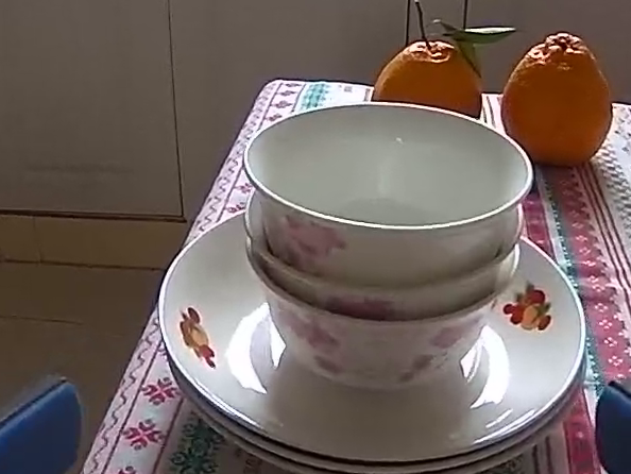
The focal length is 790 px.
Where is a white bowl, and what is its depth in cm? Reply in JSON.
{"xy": [368, 196], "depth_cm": 33.5}
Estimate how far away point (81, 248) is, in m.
1.396
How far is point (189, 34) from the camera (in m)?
1.205
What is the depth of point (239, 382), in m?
0.315
